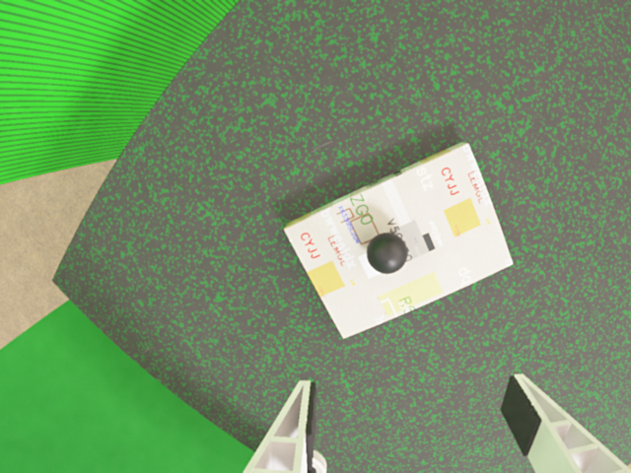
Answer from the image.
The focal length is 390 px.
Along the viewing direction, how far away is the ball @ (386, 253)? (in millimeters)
348 millimeters

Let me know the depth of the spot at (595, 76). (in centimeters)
33.2 centimeters

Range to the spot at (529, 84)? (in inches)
13.6 inches

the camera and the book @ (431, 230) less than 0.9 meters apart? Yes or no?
yes

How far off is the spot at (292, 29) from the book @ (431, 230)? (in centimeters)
24.7 centimeters

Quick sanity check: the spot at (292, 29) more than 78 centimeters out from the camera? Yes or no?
no

